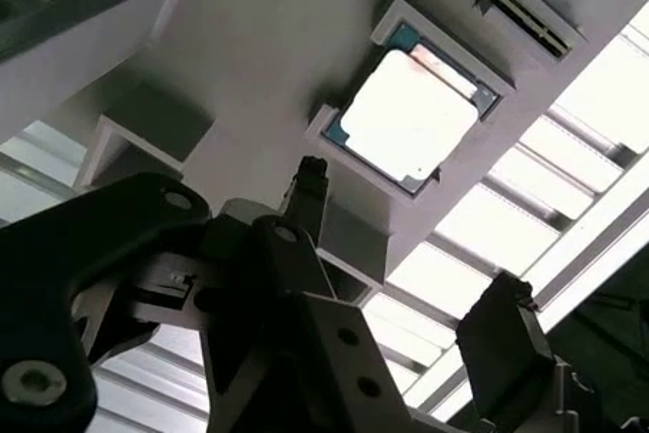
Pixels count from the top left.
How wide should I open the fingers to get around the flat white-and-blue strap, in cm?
This image doesn't seem to have a flat white-and-blue strap in it.
